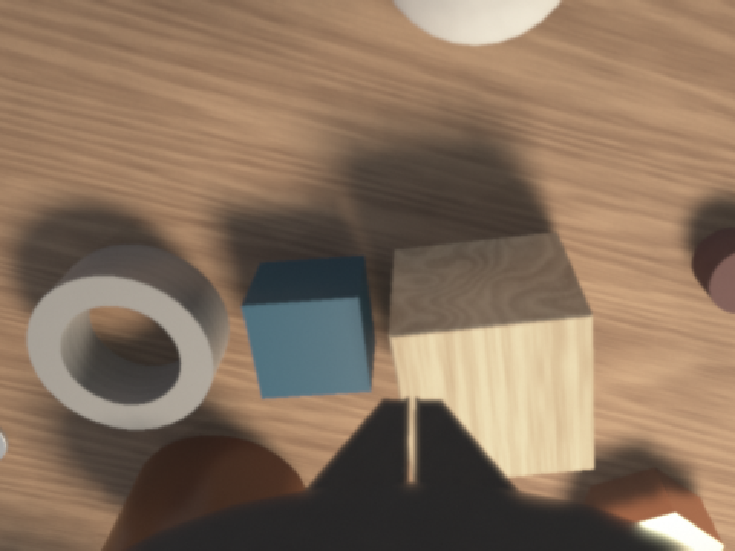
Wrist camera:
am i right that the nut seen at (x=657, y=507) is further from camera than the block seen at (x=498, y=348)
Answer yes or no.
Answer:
yes
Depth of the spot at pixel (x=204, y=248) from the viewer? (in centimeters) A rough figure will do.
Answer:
20 centimeters.
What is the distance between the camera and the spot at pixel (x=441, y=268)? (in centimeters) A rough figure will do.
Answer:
About 18 centimeters.
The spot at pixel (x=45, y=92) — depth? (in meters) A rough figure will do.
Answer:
It's roughly 0.18 meters from the lens.
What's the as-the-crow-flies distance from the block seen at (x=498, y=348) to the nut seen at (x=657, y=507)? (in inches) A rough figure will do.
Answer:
Straight line: 4 inches.
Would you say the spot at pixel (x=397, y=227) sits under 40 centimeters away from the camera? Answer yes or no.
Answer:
yes
